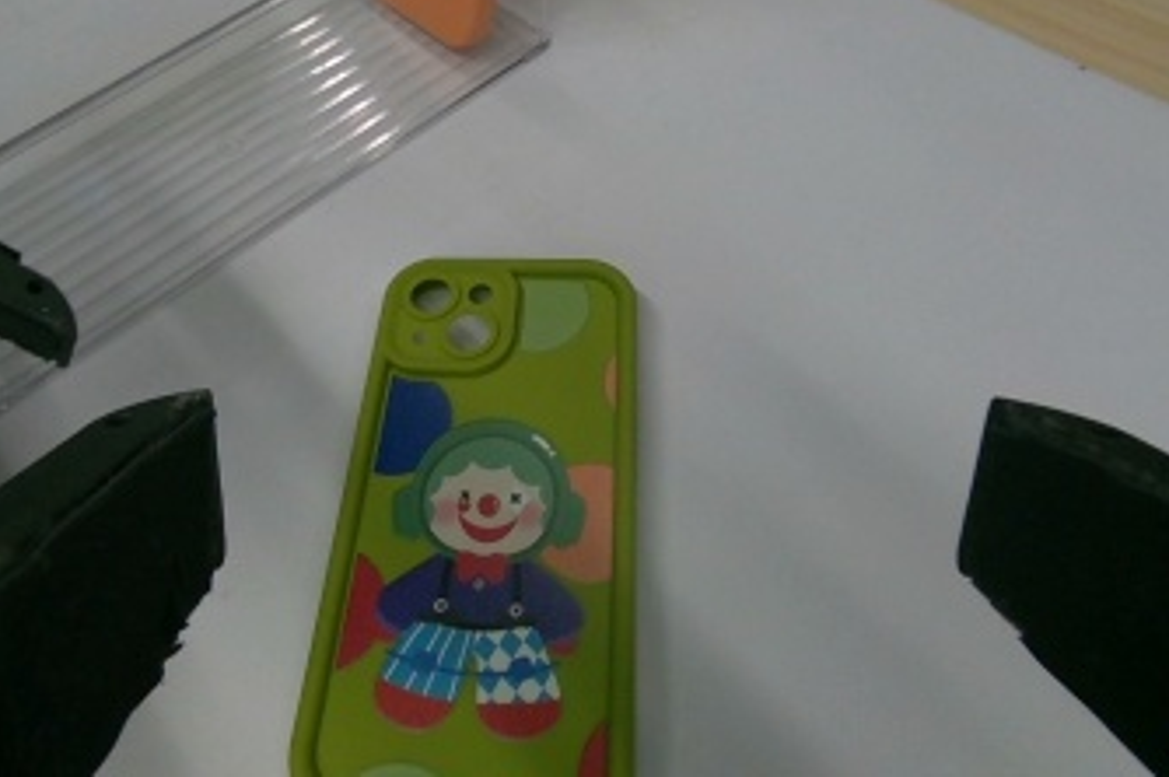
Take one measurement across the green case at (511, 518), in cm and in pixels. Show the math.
Physical size: about 7.3 cm
Opposite edges: (340, 516), (630, 520)
Apparent size = sqrt((630 - 340)^2 + (520 - 516)^2) = 290 px
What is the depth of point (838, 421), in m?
0.206
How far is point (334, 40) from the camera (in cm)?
30.8
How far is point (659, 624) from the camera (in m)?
0.184
